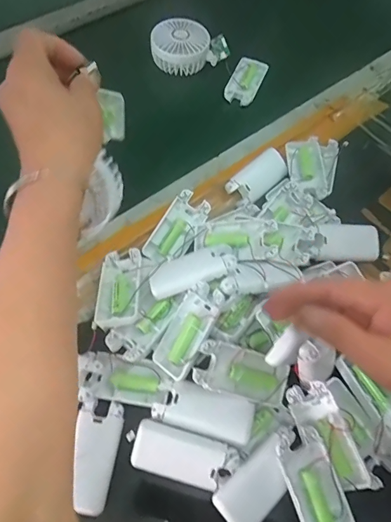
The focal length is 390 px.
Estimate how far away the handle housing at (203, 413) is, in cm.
36.9
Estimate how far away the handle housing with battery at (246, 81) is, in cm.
60.4
